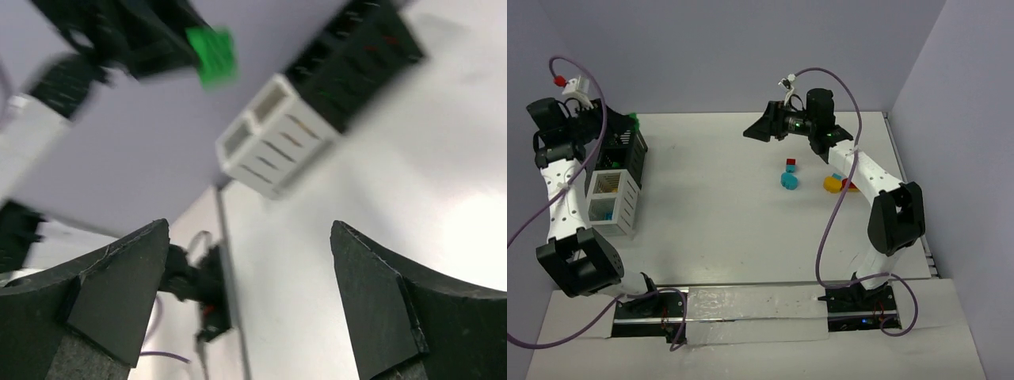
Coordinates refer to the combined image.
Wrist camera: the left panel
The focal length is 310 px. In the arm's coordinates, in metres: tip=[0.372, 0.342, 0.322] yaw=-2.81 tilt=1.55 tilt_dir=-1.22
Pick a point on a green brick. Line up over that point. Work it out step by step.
Green brick: at (212, 54)
Going straight down, the gripper lands at: (461, 338)
Error right in the image: about -0.037 m
Error up in the image: about 0.189 m
Image right, in the arm's axes = (cos(yaw), sin(yaw)) = (cos(-2.81), sin(-2.81)) = (-0.946, -0.326)
Image up, in the arm's axes = (-sin(yaw), cos(yaw)) = (0.326, -0.946)
Move = error right * image right + error up * image up = -0.037 * (-0.946, -0.326) + 0.189 * (0.326, -0.946) = (0.097, -0.167) m
Target = tip + move = (0.372, 0.342) + (0.097, -0.167) = (0.469, 0.175) m
Distance to move = sqrt(0.097^2 + (-0.167)^2) = 0.193 m
Already lined up (within 0.02 m)? 0.193 >= 0.02, so no
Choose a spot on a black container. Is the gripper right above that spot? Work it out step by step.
Black container: at (358, 62)
Going straight down, the gripper lands at: (461, 338)
Error right in the image: about 0.022 m (measured in the arm's xy plane; from this camera angle, the point appears left of the landing spot)
Error up in the image: about 0.381 m
Image right, in the arm's axes = (cos(yaw), sin(yaw)) = (cos(-2.81), sin(-2.81)) = (-0.946, -0.326)
Image up, in the arm's axes = (-sin(yaw), cos(yaw)) = (0.326, -0.946)
Move = error right * image right + error up * image up = 0.022 * (-0.946, -0.326) + 0.381 * (0.326, -0.946) = (0.103, -0.368) m
Target = tip + move = (0.372, 0.342) + (0.103, -0.368) = (0.475, -0.026) m
Distance to move = sqrt(0.103^2 + (-0.368)^2) = 0.382 m
Lined up (within 0.02 m)? 0.382 >= 0.02, so no
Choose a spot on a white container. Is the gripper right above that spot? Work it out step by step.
White container: at (269, 139)
Going straight down, the gripper lands at: (461, 338)
Error right in the image: about -0.158 m
Error up in the image: about 0.330 m
Image right, in the arm's axes = (cos(yaw), sin(yaw)) = (cos(-2.81), sin(-2.81)) = (-0.946, -0.326)
Image up, in the arm's axes = (-sin(yaw), cos(yaw)) = (0.326, -0.946)
Move = error right * image right + error up * image up = -0.158 * (-0.946, -0.326) + 0.330 * (0.326, -0.946) = (0.257, -0.261) m
Target = tip + move = (0.372, 0.342) + (0.257, -0.261) = (0.629, 0.081) m
Distance to move = sqrt(0.257^2 + (-0.261)^2) = 0.366 m
Lined up (within 0.02 m)? 0.366 >= 0.02, so no
